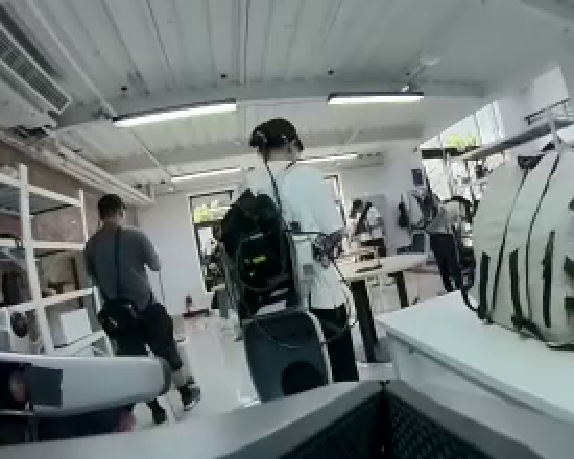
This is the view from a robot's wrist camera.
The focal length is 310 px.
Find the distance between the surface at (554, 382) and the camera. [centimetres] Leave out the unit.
32
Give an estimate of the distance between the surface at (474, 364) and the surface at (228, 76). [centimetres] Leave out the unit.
346
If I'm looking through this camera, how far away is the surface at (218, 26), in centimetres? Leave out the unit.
240
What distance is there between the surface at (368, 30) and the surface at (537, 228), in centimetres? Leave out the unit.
282
